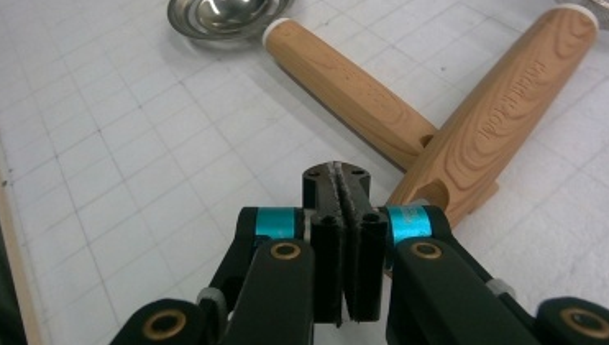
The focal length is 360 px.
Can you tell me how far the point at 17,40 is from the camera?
23.7 centimetres

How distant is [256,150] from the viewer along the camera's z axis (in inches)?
6.17

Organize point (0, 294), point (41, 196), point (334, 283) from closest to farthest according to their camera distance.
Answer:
1. point (334, 283)
2. point (41, 196)
3. point (0, 294)

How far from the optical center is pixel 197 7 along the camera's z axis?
207 mm

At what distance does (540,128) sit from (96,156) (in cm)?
19.6

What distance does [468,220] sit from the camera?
12.6 centimetres

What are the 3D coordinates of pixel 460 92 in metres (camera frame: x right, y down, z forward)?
(0.068, -0.035, 0.158)

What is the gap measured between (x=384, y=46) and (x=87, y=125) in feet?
0.515

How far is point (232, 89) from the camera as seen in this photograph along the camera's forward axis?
17.9 centimetres

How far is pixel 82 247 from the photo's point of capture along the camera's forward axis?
0.143m

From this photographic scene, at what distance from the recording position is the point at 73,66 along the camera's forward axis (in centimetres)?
21.1

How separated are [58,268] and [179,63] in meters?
0.119

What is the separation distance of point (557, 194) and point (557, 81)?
0.040 metres

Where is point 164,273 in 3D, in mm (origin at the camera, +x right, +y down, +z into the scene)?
(-52, 38, 132)

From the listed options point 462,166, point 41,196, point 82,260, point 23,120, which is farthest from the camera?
point 23,120

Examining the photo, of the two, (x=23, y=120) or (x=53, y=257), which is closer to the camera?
(x=53, y=257)

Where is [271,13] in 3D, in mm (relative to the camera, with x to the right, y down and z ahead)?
(-17, -84, 190)

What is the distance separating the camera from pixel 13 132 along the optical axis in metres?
0.188

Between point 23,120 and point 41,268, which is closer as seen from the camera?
point 41,268

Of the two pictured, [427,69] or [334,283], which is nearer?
[334,283]

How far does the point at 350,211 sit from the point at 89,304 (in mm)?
111

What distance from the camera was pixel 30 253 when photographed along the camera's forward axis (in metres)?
0.145

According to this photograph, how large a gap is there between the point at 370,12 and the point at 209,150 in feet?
0.381
